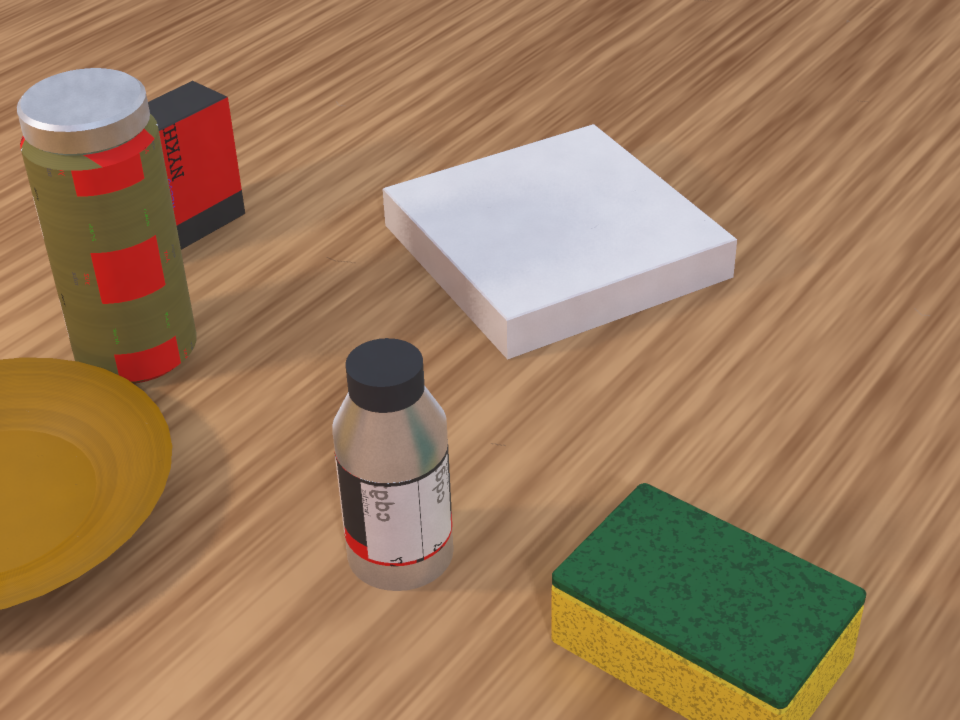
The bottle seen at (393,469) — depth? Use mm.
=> 565
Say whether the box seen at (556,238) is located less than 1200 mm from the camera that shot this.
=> yes
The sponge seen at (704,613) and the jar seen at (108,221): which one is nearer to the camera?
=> sponge
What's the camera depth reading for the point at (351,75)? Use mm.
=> 967
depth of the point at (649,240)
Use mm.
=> 760
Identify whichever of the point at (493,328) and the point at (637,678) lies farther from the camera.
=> point at (493,328)
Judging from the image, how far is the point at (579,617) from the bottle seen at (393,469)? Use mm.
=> 92
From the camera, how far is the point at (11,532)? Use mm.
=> 635
